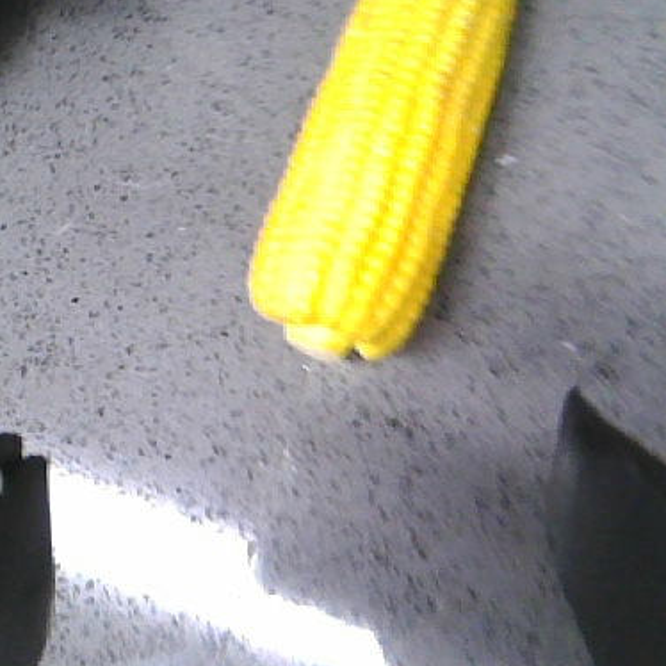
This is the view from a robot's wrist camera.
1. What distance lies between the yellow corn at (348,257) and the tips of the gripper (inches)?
approx 4.9 inches
